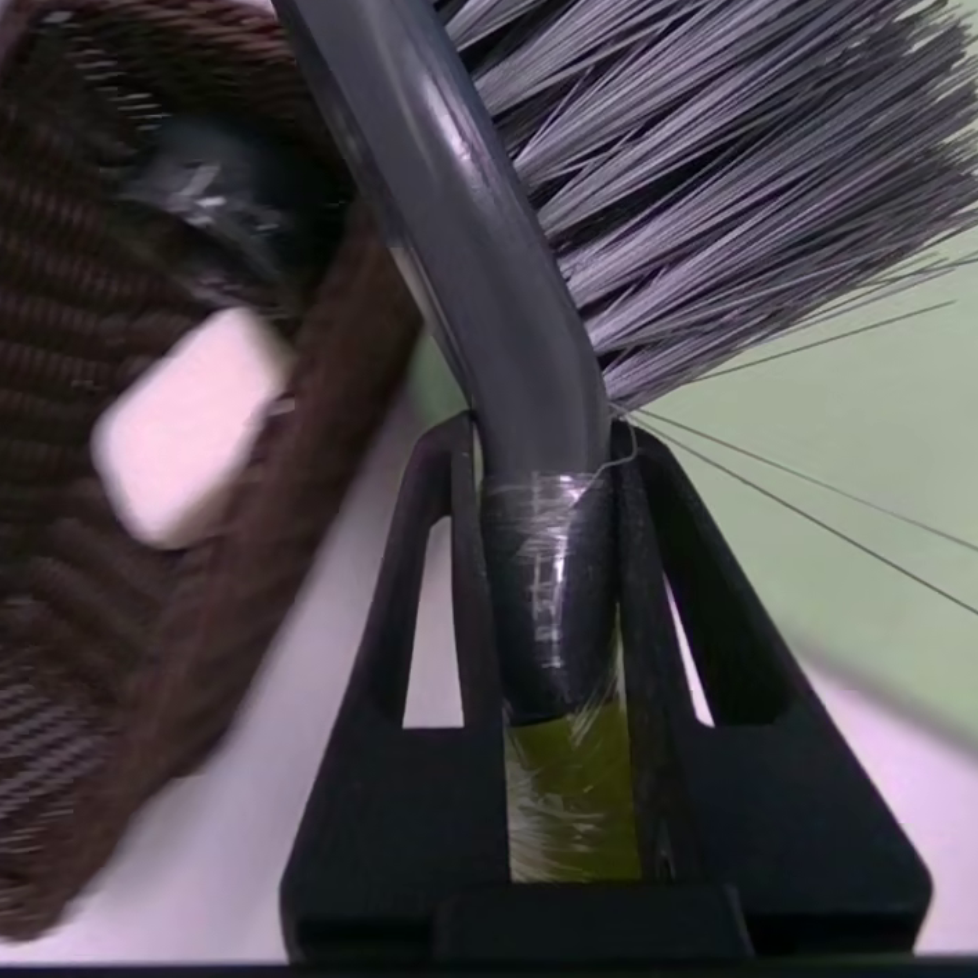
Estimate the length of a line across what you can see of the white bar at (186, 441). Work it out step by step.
True size: about 9.1 cm
Edges: (115, 508), (280, 353)
Apparent size = sqrt((280 - 115)^2 + (508 - 353)^2) = 226 px
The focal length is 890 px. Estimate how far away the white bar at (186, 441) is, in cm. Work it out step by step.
Depth = focal length * true size / apparent size = 890 * 9.1 / 226 = 35.8 cm
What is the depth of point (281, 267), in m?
0.313
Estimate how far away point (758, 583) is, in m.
0.284
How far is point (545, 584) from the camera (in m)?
0.106
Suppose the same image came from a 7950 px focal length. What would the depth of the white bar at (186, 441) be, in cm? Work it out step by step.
Depth = focal length * true size / apparent size = 7950 * 9.1 / 226 = 320.1 cm
